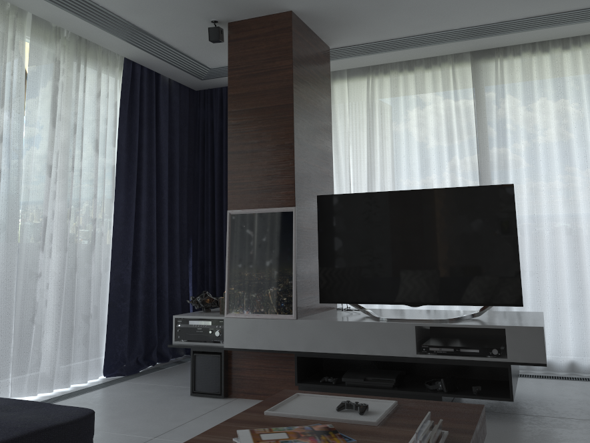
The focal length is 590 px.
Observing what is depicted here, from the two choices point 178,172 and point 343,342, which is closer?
point 343,342

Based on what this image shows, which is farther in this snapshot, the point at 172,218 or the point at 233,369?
the point at 172,218

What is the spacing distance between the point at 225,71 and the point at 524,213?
9.20ft

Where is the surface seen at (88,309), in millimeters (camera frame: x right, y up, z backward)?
(-1521, -644, -4412)

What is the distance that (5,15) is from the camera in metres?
3.70

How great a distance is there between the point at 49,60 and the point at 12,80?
0.42 metres

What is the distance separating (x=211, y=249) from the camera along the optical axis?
563cm

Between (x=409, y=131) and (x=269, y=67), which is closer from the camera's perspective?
(x=269, y=67)

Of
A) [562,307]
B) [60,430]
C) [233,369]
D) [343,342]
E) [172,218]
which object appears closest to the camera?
[60,430]

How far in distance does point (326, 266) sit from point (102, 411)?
161 centimetres

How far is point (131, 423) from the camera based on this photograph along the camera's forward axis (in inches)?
132

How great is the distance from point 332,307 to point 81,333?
1836 millimetres

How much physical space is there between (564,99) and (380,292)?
2.26m

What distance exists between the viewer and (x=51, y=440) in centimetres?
222

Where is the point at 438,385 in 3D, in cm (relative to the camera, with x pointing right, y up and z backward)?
(80, -91, -344)

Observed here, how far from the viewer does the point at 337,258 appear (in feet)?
12.7

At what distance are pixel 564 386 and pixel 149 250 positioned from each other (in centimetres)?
333

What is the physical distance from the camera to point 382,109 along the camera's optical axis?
518 centimetres

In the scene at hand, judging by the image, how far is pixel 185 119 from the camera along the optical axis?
5.67 meters

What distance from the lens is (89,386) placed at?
4335 millimetres

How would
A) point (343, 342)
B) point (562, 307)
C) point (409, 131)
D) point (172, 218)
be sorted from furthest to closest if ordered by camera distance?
point (172, 218) > point (409, 131) > point (562, 307) > point (343, 342)

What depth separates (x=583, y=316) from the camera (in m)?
4.47

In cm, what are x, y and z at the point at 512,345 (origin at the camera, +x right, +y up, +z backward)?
(116, -65, -325)
